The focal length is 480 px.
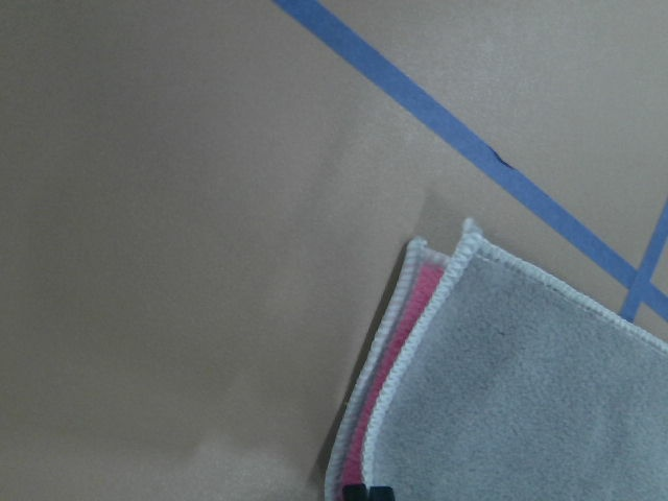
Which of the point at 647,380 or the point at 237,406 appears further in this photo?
the point at 647,380

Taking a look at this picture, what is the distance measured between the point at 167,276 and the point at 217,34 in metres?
0.077

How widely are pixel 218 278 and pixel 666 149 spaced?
21.5cm

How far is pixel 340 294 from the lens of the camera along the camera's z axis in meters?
0.170

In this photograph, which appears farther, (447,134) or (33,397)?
(447,134)

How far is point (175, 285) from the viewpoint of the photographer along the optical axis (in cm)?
15.1

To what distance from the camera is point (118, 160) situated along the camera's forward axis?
0.143m

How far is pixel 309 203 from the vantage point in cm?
16.5

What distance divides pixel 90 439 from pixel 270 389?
0.056m

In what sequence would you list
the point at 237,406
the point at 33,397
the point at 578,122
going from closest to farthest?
1. the point at 33,397
2. the point at 237,406
3. the point at 578,122

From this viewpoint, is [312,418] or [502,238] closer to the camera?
[312,418]

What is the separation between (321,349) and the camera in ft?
0.554

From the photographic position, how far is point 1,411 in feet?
0.444

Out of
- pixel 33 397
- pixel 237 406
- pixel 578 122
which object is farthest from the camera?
pixel 578 122

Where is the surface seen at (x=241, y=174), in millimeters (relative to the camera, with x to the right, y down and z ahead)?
(-30, -25, 157)

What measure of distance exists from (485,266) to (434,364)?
0.042m

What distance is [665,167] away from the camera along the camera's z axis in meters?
0.228

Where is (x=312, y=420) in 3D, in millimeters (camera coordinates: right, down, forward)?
(-7, 58, 169)

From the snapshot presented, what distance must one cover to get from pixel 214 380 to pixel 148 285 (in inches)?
1.46

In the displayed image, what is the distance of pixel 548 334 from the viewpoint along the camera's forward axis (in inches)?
7.78

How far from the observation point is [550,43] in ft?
0.656

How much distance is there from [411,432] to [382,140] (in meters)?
0.108

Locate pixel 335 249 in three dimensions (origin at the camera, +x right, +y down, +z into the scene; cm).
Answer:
(0.1, -0.1, 16.9)
